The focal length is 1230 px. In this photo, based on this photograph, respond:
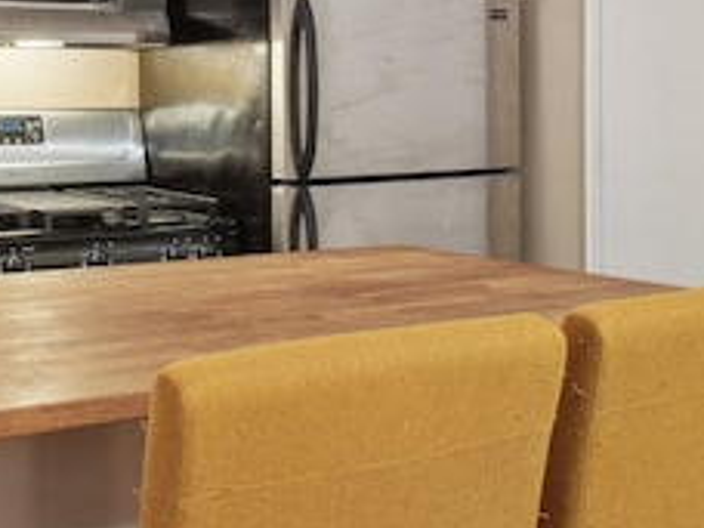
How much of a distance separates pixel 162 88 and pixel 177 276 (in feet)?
5.22

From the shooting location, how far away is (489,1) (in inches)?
129

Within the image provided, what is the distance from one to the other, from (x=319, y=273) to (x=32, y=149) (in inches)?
61.0

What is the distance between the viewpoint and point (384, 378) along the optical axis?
113cm

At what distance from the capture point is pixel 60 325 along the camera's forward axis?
1.55 m

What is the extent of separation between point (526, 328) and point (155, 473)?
39cm

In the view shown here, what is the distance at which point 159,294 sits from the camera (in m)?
1.81

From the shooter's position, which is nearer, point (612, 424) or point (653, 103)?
point (612, 424)

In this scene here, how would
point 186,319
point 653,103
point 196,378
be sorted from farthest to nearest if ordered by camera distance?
point 653,103, point 186,319, point 196,378

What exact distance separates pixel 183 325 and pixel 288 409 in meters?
0.53

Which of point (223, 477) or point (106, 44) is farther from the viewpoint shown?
point (106, 44)

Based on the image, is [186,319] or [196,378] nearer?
[196,378]

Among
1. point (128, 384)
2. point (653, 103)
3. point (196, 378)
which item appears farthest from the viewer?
point (653, 103)

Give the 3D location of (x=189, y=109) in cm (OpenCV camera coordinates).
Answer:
(-45, -42, 334)

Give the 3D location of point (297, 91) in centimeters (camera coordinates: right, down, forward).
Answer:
(-13, -42, 295)

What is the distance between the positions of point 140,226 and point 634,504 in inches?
68.4

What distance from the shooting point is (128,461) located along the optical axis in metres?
1.65

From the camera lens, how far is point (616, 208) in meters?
3.21

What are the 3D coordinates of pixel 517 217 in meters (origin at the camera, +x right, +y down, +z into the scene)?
(0.43, -0.13, 3.40)

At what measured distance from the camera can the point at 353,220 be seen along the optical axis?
121 inches

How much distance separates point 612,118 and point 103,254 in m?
1.32

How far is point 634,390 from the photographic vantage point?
137 cm

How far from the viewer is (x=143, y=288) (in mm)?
1853
